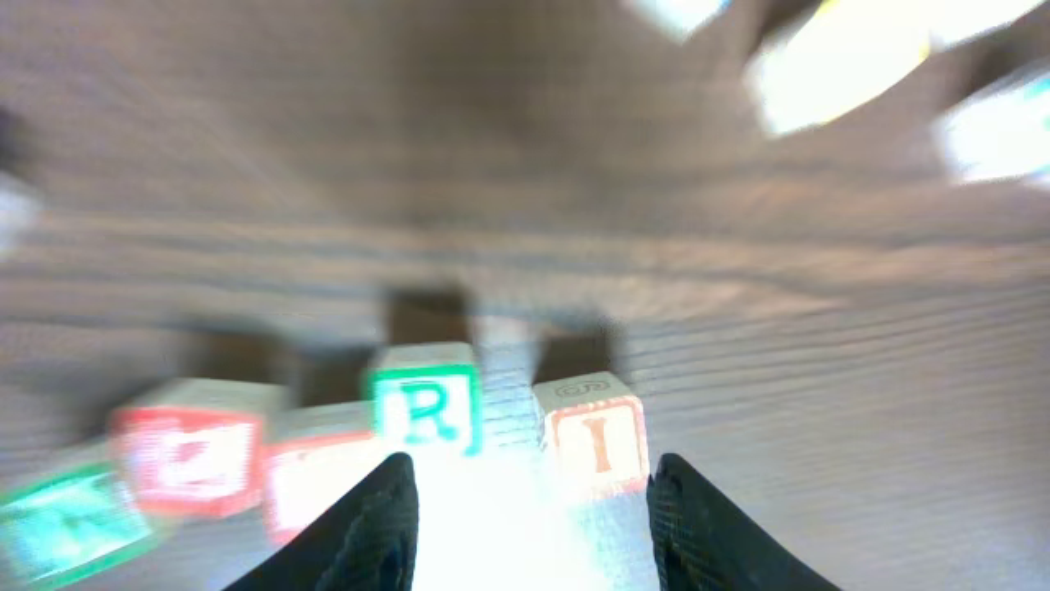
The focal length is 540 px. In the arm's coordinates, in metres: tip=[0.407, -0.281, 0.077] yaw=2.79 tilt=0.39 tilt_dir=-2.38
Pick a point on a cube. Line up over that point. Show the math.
Cube: at (588, 407)
Where the gripper would land: (480, 371)
Error right in the image ≈ 0.028 m
Error up in the image ≈ -0.004 m
Image right, in the arm's axes = (cos(yaw), sin(yaw)) = (cos(2.79), sin(2.79)) = (-0.939, 0.344)
Image up, in the arm's axes = (-sin(yaw), cos(yaw)) = (-0.344, -0.939)
Move = error right × image right + error up × image up = 0.028 × (-0.939, 0.344) + (-0.004) × (-0.344, -0.939) = (-0.025, 0.013) m
New position = tip + move = (0.407, -0.281) + (-0.025, 0.013) = (0.382, -0.268) m
Length of the move = √((-0.025)² + 0.013²) = 0.028 m
Lined up before moving (within 0.02 m)? 0.028 ≥ 0.02, so no
